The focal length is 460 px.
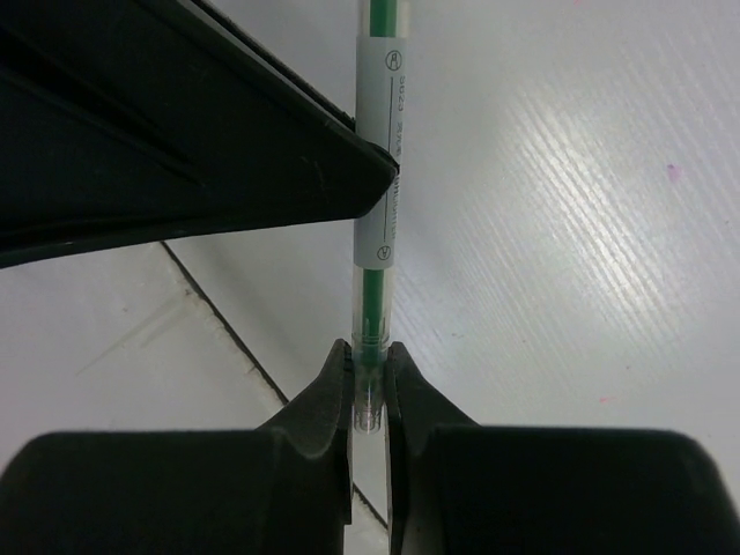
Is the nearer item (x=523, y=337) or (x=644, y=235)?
(x=644, y=235)

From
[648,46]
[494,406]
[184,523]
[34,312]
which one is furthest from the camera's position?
[34,312]

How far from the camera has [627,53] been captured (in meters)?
0.199

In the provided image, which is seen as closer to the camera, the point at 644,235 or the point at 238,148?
the point at 238,148

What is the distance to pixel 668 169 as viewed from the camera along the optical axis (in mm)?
212

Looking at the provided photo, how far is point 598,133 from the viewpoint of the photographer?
213 mm

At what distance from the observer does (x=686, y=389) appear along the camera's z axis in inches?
9.71

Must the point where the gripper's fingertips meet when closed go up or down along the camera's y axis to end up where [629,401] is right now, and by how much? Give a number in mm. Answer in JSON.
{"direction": "down", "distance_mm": 46}

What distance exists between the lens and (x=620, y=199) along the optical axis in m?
0.221

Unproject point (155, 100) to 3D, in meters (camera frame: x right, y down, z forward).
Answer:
(-0.036, -0.030, 0.074)

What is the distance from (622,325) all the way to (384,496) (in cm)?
19.7

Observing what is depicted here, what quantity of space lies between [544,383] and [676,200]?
0.119 metres

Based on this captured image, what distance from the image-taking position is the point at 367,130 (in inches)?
3.51

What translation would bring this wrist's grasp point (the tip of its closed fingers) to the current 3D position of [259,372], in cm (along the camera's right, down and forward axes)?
(-7.6, 3.9, 15.6)

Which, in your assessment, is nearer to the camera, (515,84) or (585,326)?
(515,84)

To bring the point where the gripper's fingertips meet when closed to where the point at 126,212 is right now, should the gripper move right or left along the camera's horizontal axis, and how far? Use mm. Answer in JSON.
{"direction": "left", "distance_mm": 44}

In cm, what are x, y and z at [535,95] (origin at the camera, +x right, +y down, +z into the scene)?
(7.6, -8.7, 21.3)

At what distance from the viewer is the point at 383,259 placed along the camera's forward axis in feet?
0.339

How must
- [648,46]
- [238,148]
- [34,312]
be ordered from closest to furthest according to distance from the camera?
[238,148] → [648,46] → [34,312]

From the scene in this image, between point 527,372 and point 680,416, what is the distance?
0.087 meters

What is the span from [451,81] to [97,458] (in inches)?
8.77

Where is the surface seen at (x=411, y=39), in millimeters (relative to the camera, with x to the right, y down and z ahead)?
(17, -115, 216)

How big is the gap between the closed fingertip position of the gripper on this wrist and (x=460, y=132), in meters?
0.132

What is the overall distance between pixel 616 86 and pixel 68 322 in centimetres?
37.2

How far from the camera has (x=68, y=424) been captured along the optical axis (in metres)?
0.367

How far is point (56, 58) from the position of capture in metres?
0.069

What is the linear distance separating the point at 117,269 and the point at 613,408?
1.055 feet
